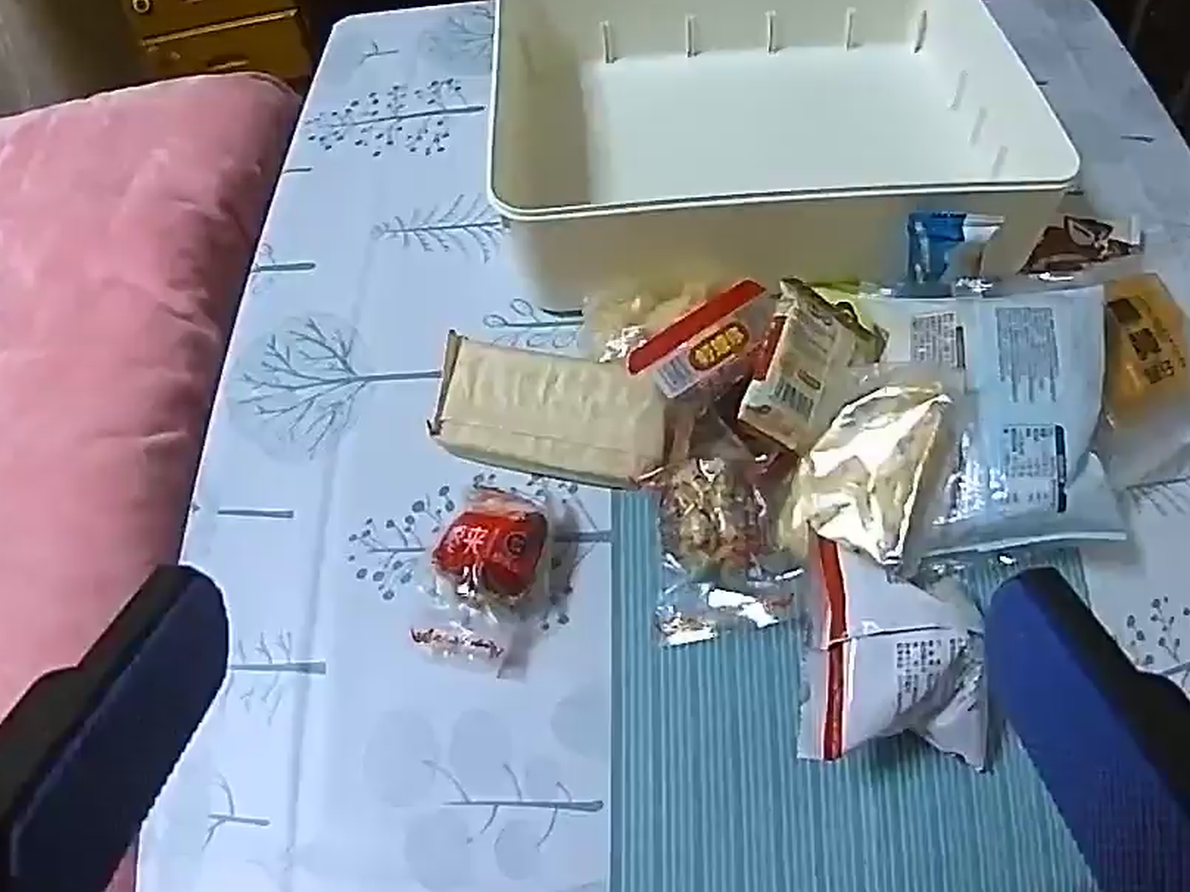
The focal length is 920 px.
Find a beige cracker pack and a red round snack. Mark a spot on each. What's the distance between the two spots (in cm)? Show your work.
Beige cracker pack: pixel (545, 412), depth ≈ 44.0 cm
Red round snack: pixel (489, 548), depth ≈ 38.8 cm
Difference across the image ≈ 5.9 cm
Depth difference = 44.0 - 38.8 = 5.2 cm
Straight-line distance = sqrt(difference across the image^2 + depth difference^2) = sqrt(5.9^2 + 5.2^2) = 7.9 cm
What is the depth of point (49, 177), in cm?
80.9
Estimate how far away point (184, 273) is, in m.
0.732
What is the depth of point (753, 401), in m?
0.404
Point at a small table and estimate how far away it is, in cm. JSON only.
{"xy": [383, 795], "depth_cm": 35.1}
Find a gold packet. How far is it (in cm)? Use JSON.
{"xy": [877, 464], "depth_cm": 38.1}
